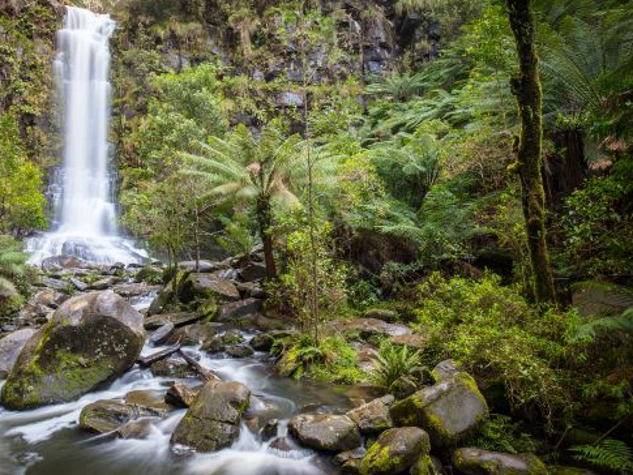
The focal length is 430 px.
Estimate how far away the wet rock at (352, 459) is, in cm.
399.1
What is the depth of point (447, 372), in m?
4.902
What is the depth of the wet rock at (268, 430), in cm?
463.7
